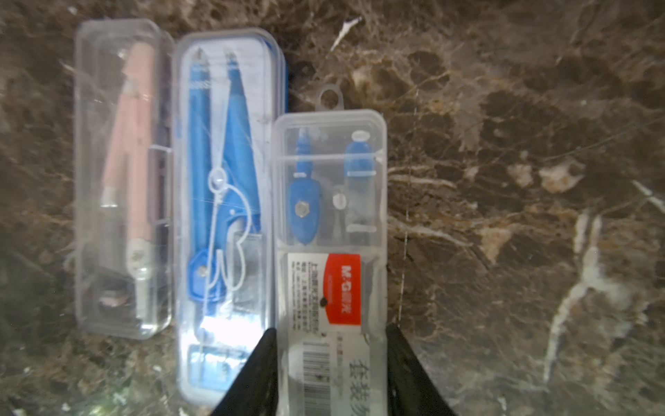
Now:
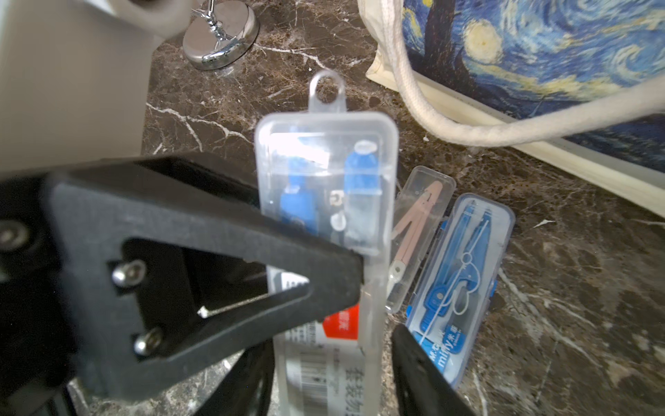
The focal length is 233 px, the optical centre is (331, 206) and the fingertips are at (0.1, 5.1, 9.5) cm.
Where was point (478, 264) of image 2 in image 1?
[242, 180]
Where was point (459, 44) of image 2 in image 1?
out of view
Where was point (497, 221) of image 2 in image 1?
[249, 73]
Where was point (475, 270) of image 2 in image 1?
[239, 196]
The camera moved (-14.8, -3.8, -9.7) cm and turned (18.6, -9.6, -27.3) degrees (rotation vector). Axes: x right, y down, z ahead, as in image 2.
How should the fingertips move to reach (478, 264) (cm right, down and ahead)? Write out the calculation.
Match in image 1: (242, 180)
Lens distortion: small
Without the rotation = (242, 180) rotated by (-18.6, 9.6, 27.3) degrees = (287, 226)
Disparity in x = 287 - 478 = -191 px
Pixels from centre = 287 - 331 = -44 px
Depth = (focal length * move right - pixels from centre * move ahead) / disparity = (233 * (-14.8) - (-44) * (-9.7)) / (-191) = (-3448.4 - 426.8) / (-191) = -3875.2 / (-191) = 20.3 cm
Right of the camera ~ 12.9 cm
Down from the camera ~ 4.7 cm
Offset = (right, down, depth) - fingertips = (12.9, 4.7, 20.3) - (0.1, 5.1, 9.5) = (12.8, -0.4, 10.8) cm
Between the fingers? no
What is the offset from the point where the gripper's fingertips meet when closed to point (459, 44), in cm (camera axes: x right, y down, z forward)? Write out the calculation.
Match in image 1: out of view, so can't triangulate
Depth by eye ~ 17.7 cm
Right of the camera ~ 9.8 cm
Down from the camera ~ -11.5 cm
Offset = (right, down, depth) - fingertips = (9.8, -11.5, 17.7) - (0.1, 5.1, 9.5) = (9.7, -16.6, 8.2) cm
Between the fingers? no
